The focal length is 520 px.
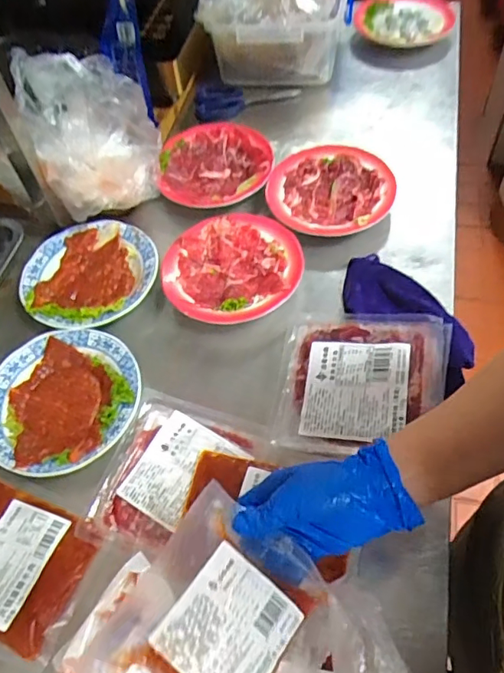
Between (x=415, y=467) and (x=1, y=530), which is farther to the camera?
(x=1, y=530)

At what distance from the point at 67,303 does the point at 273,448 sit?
1.020ft

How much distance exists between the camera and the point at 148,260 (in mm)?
642

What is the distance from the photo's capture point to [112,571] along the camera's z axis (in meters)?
0.461

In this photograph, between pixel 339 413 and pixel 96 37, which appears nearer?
pixel 339 413

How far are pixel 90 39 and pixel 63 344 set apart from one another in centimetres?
41.2

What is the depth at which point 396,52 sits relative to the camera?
90.8 cm

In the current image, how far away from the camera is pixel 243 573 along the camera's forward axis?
0.369m

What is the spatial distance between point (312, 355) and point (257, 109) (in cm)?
49.4

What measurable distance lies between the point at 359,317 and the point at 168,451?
0.781ft

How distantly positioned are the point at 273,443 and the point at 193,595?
175mm

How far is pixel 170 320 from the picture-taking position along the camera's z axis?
62.2 cm

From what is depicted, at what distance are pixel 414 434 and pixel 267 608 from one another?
0.520ft

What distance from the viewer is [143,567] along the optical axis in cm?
43.7

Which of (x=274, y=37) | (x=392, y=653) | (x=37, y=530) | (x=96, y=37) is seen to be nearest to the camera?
(x=392, y=653)

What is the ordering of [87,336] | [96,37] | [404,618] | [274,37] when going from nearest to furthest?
1. [404,618]
2. [87,336]
3. [96,37]
4. [274,37]

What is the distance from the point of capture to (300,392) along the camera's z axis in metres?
0.528

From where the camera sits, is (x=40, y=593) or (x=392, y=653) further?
(x=40, y=593)

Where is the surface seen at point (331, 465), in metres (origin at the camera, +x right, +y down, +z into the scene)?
(0.059, 0.096, 0.387)

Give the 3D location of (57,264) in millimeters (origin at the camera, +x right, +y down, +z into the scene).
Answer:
(-246, -90, 660)

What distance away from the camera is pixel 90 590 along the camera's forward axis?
0.459 m

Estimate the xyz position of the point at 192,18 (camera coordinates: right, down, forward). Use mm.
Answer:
(-88, -472, 775)

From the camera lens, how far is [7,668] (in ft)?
1.410
